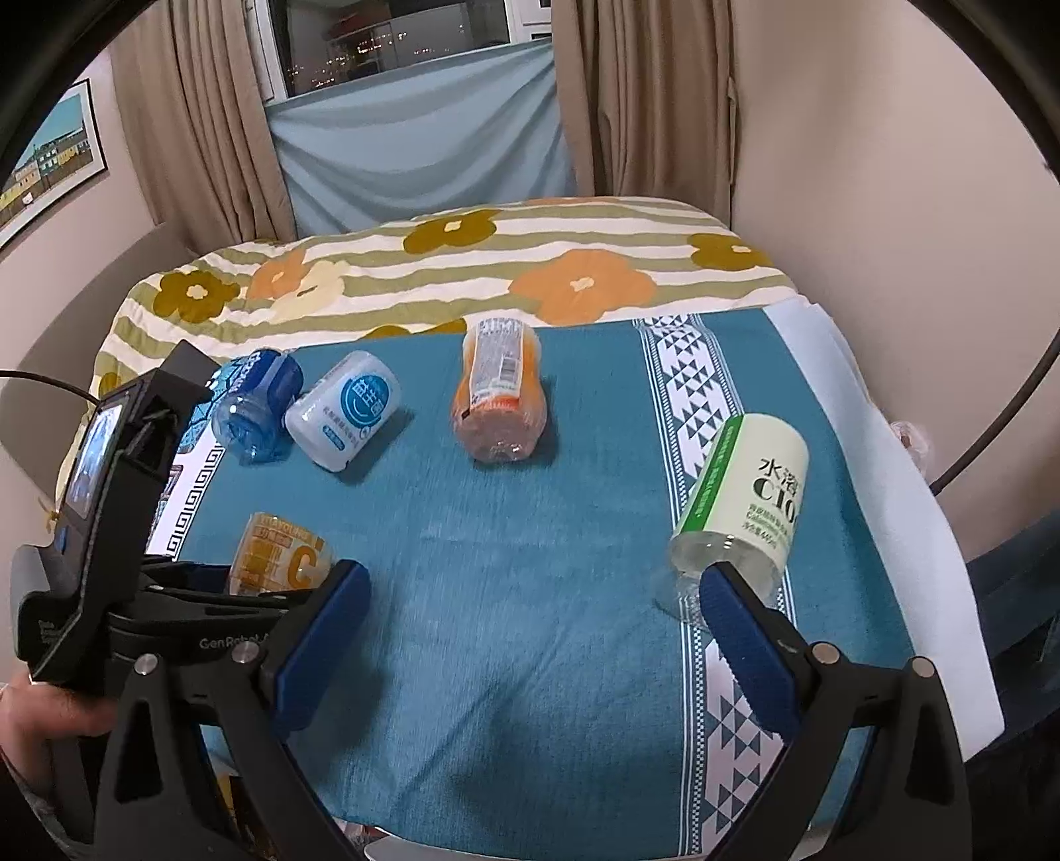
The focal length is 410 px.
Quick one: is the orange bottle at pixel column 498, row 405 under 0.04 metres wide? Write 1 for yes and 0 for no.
0

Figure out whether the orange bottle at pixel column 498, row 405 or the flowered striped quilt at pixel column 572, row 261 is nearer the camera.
The orange bottle

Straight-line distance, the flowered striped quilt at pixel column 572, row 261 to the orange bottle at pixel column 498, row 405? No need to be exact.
68 centimetres

